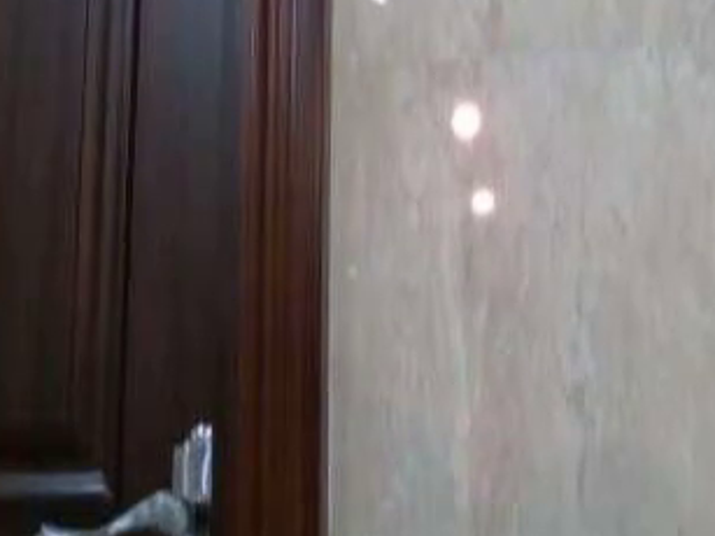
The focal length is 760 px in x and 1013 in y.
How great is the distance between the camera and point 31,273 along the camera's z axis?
0.670 m

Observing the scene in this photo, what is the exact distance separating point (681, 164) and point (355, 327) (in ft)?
0.728

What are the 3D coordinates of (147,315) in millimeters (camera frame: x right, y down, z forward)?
(-170, 29, 636)

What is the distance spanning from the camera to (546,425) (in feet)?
1.520

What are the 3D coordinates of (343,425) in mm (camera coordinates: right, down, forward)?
(-9, 76, 490)

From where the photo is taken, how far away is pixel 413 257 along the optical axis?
0.497 m

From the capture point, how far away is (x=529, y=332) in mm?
474

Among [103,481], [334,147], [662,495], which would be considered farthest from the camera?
[103,481]

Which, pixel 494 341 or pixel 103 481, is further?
pixel 103 481

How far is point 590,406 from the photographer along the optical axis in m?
0.459

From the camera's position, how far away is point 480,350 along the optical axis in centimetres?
47.9

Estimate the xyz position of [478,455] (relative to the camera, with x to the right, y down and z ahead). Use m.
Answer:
(0.076, 0.088, 0.470)

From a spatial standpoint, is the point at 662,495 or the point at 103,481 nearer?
the point at 662,495

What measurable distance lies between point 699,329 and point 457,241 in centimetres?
15.7

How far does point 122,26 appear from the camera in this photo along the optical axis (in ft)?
2.099

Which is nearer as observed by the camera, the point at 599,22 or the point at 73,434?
the point at 599,22

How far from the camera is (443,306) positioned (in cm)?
48.8

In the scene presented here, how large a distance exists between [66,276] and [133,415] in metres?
0.112

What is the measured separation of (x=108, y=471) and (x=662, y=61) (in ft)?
1.582

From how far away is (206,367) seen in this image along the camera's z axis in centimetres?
60.7

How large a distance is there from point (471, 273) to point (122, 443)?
31.7cm

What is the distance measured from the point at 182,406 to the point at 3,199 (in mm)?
218

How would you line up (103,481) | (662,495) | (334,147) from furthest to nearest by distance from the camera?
(103,481)
(334,147)
(662,495)
